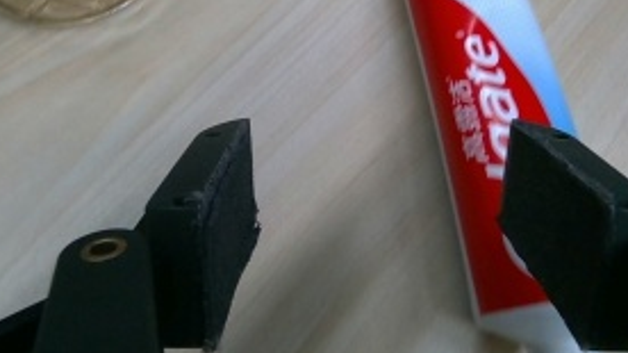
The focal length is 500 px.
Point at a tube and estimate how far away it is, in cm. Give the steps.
Position in the image: (492, 83)
Edges: (440, 136), (564, 107)
Apparent span = √((564 − 440)² + (136 − 107)²) = 127 px
True span ≈ 3.7 cm
Distance from the camera = focal length × true span / apparent span = 500 × 3.7 / 127 = 14.6 cm
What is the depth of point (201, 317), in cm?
7.1
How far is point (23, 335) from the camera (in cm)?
6.3
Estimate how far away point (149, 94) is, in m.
0.160
